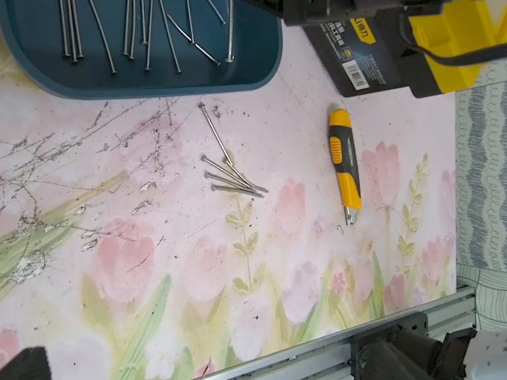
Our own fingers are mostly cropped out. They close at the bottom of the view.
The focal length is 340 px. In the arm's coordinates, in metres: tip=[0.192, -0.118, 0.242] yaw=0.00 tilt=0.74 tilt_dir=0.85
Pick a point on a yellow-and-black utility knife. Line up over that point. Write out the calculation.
Yellow-and-black utility knife: pixel (341, 131)
Going straight down, the gripper lands at: (69, 254)
Gap right in the image ≈ 0.339 m
Gap up in the image ≈ 0.129 m
Image right, in the arm's axes = (cos(yaw), sin(yaw)) = (cos(0.00), sin(0.00)) = (1.000, 0.000)
Image up, in the arm's axes = (-sin(yaw), cos(yaw)) = (0.000, 1.000)
Move = gap right · image right + gap up · image up = 0.339 · (1.000, 0.000) + 0.129 · (0.000, 1.000) = (0.339, 0.129) m
Target = tip + move = (0.192, -0.118) + (0.339, 0.129) = (0.531, 0.011) m
Distance to move = √(0.339² + 0.129²) = 0.363 m
Lined up before the move (within 0.02 m)? 0.363 ≥ 0.02, so no
